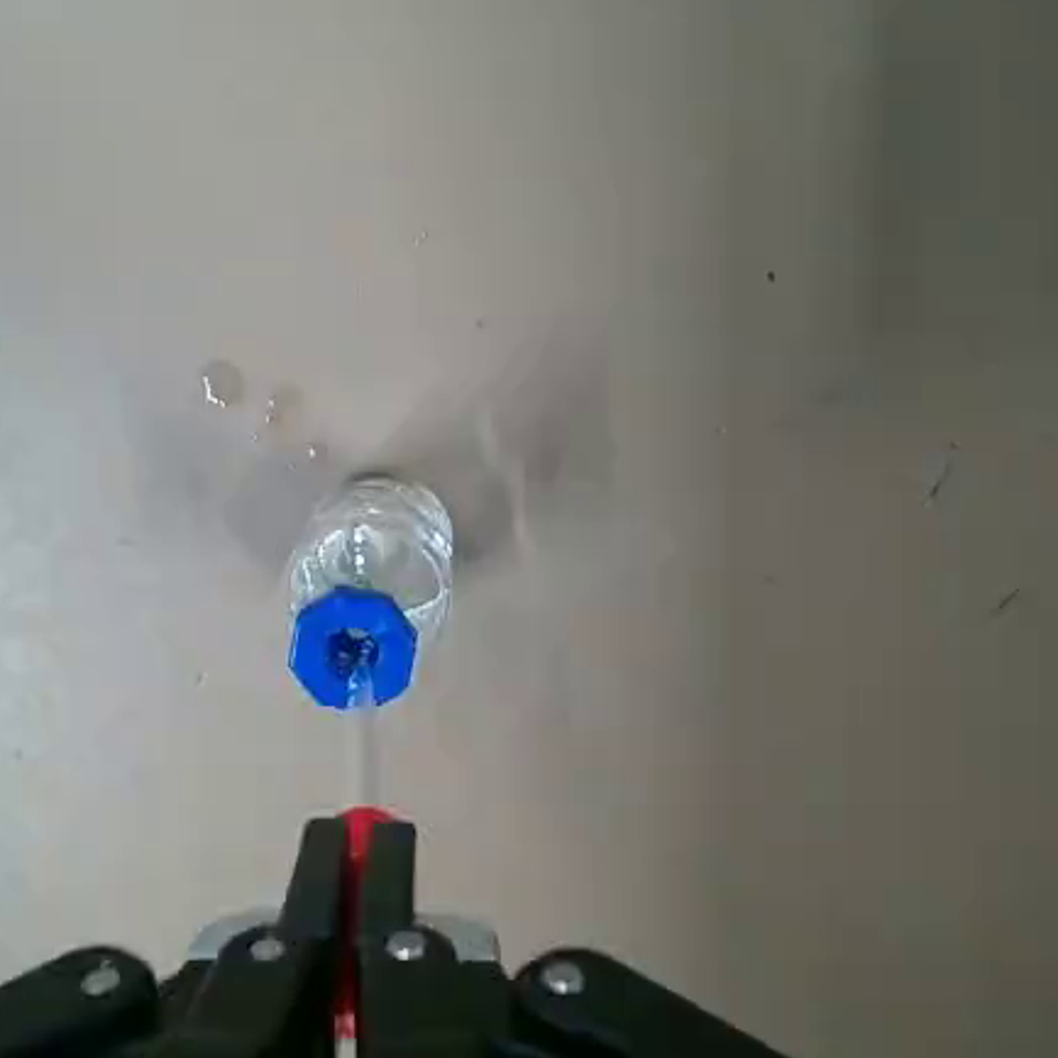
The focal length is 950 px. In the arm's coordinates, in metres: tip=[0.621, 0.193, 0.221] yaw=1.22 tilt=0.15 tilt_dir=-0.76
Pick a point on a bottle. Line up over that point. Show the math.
Bottle: pixel (372, 560)
Spot straight below the gripper: (410, 628)
Offset right in the image ≈ -0.012 m
Offset up in the image ≈ 0.013 m
Image right, in the arm's axes = (cos(yaw), sin(yaw)) = (cos(1.22), sin(1.22)) = (0.344, 0.939)
Image up, in the arm's axes = (-sin(yaw), cos(yaw)) = (-0.939, 0.344)
Move = offset right * image right + offset up * image up = -0.012 * (0.344, 0.939) + 0.013 * (-0.939, 0.344) = (-0.016, -0.007) m
Goal = tip + move = (0.621, 0.193) + (-0.016, -0.007) = (0.605, 0.186) m
Length of the move = sqrt((-0.016)^2 + (-0.007)^2) = 0.017 m
Lined up to begin with (within 0.02 m)? 0.017 < 0.02, so yes
